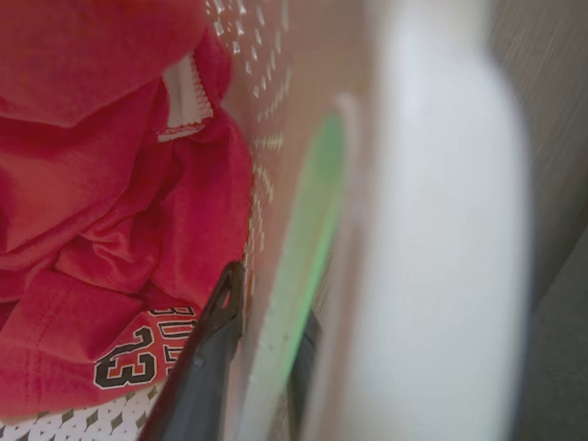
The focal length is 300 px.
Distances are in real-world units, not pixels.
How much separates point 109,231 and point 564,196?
9.76 inches

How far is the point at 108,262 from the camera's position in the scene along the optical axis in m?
0.130

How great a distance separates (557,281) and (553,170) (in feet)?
0.220

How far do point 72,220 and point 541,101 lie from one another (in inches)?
9.45

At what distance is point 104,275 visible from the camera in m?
0.130

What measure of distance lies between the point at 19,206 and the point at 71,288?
0.046 meters

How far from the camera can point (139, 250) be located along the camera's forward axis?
132mm

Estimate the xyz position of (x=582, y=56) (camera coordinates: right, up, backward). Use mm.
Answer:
(149, 85, -168)

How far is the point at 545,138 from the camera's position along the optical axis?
0.181 meters

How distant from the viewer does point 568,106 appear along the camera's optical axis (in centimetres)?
17.6

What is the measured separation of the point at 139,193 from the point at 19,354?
3.57 inches

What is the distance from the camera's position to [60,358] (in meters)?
0.124

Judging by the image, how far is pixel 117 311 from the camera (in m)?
0.139

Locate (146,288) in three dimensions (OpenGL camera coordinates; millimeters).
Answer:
(-77, -36, -149)

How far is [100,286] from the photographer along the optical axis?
0.135 metres

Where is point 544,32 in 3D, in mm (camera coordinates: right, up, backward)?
(127, 96, -164)

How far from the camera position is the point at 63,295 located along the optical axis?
0.128m

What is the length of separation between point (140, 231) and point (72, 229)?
27 millimetres
